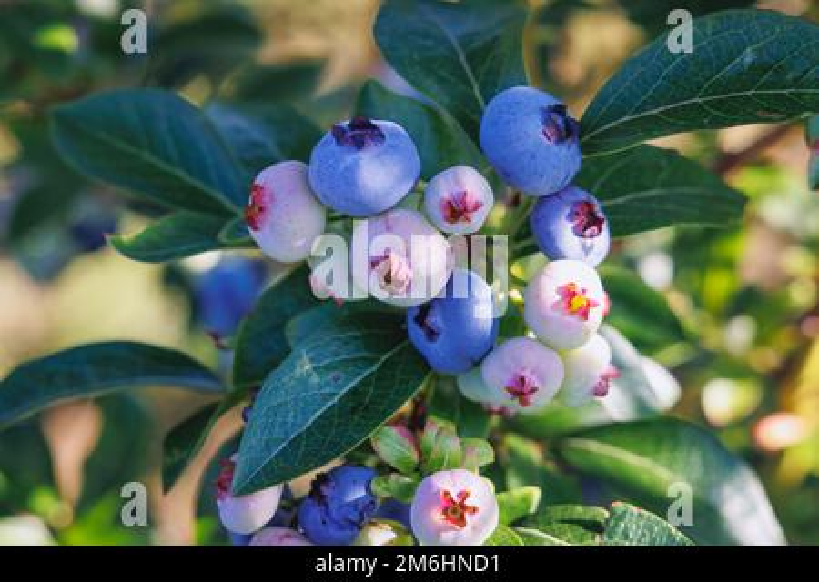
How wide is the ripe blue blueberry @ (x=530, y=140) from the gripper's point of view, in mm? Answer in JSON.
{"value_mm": 16}
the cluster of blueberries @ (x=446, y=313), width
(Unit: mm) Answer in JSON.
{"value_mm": 51}
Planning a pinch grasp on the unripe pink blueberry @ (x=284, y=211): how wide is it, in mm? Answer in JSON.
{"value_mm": 13}
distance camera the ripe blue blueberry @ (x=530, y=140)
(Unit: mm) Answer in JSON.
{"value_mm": 219}
